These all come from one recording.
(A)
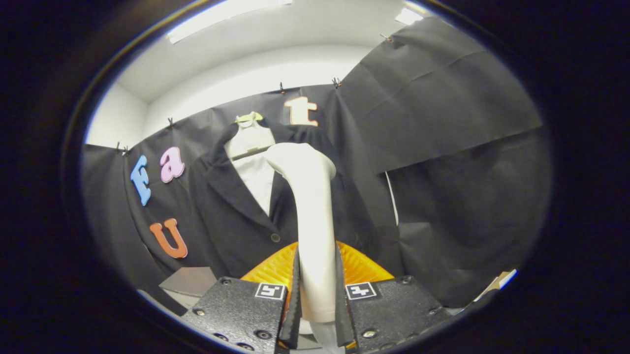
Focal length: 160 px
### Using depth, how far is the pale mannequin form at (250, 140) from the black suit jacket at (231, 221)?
23.1 cm.

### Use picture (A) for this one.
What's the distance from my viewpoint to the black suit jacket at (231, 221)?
30.2 cm.

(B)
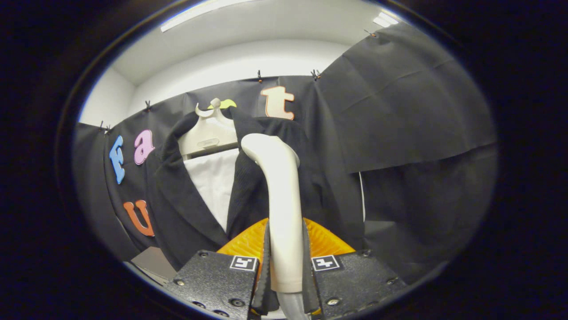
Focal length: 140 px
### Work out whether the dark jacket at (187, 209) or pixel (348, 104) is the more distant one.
Pixel (348, 104).

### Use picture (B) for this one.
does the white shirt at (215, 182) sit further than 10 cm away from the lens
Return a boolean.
True

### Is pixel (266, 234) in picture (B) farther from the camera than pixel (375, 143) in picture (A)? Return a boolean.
False

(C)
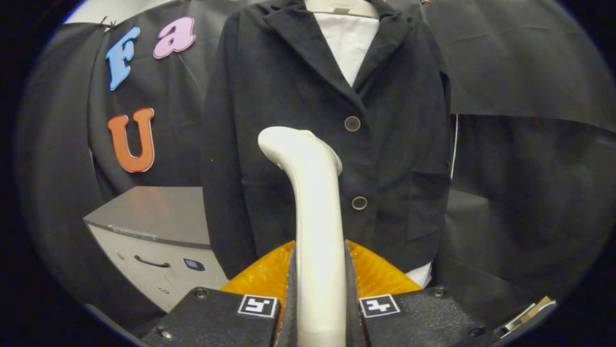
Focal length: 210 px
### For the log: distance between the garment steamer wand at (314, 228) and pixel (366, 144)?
19.5 cm.

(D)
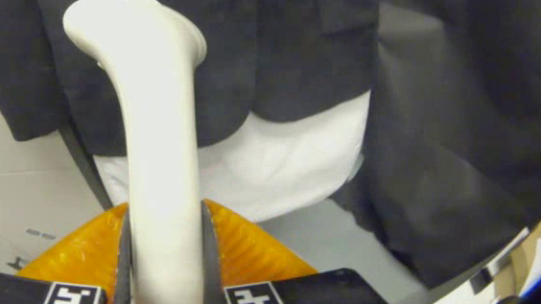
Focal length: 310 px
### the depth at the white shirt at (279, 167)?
36.9 cm.

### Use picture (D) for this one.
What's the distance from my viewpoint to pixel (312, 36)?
27.7 cm.

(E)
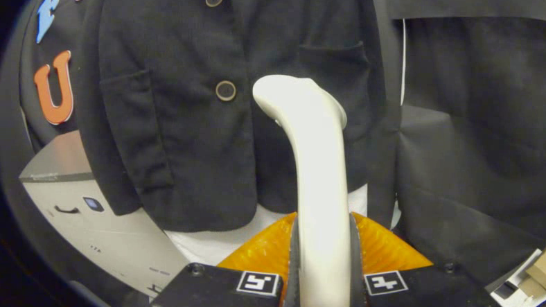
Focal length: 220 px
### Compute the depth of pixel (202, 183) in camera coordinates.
26.9 cm.

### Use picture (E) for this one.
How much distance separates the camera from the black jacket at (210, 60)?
21.6 cm.

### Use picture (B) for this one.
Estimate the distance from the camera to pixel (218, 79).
68.2 cm.

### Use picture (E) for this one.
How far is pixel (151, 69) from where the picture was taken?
20.8 cm.

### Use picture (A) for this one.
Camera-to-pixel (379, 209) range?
88.4 cm.

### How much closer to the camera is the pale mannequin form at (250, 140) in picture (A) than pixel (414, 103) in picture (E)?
32.7 cm.

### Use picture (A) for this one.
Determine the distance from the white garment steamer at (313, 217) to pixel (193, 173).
38.5 cm.

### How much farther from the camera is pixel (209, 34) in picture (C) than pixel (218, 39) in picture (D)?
30.6 cm.

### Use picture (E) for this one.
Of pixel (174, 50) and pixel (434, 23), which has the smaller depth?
Pixel (174, 50).

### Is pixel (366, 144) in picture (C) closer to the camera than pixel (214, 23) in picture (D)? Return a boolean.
False

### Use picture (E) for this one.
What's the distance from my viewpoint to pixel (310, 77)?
23.5 cm.

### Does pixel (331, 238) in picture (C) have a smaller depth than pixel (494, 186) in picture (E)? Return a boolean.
True

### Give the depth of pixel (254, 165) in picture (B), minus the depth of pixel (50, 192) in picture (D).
-12.1 cm.

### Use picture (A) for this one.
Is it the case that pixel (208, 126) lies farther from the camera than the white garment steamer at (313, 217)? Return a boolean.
True

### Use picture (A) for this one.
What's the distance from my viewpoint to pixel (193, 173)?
32.1 cm.

